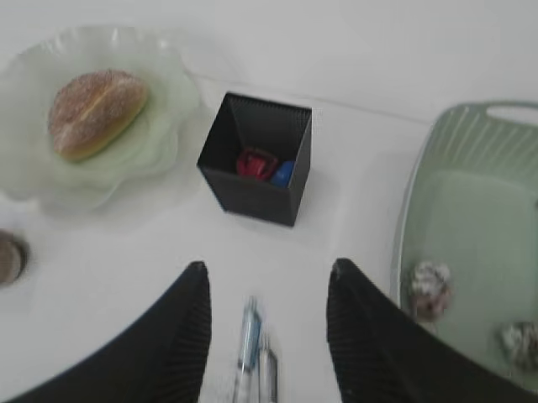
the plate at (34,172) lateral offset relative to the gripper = Left 22.6 cm.
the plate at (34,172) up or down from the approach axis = Down.
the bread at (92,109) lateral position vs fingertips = Left 16.1 cm.
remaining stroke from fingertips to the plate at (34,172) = 29.0 cm.
